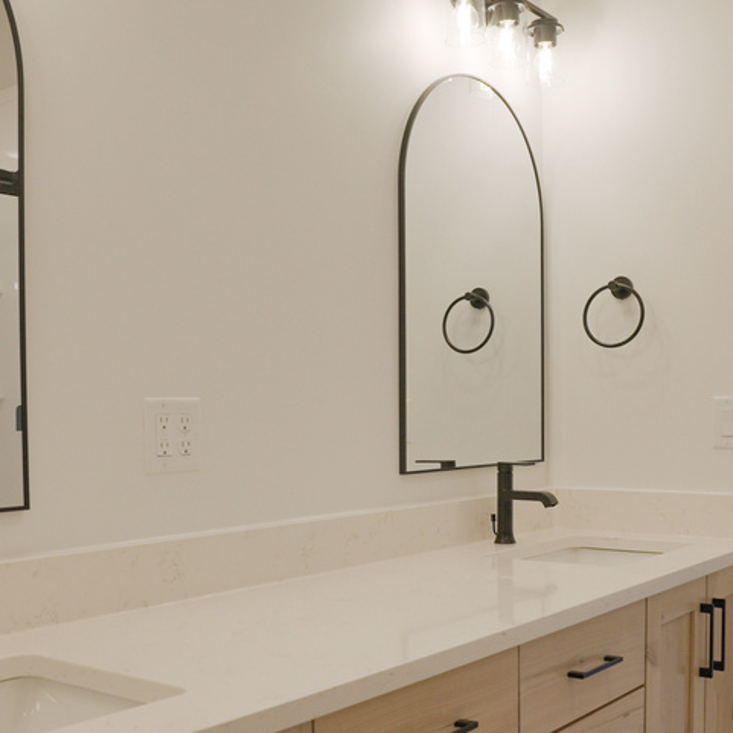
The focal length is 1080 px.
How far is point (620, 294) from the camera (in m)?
2.62
